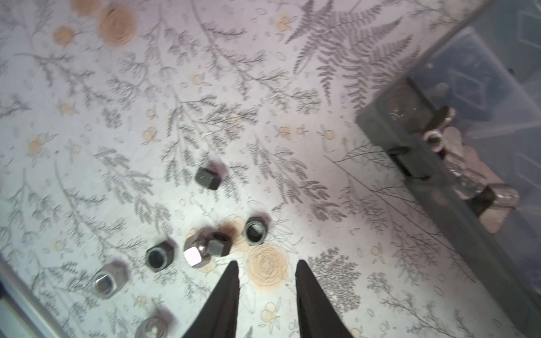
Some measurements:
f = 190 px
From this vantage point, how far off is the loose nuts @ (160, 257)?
172 mm.
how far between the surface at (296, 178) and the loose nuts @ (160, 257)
141 mm.
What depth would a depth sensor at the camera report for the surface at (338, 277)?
174 mm.
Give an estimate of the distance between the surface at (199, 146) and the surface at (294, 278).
146 mm.
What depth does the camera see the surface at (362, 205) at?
175 mm.
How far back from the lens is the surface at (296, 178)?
178 mm.
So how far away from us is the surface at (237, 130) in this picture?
181 mm.
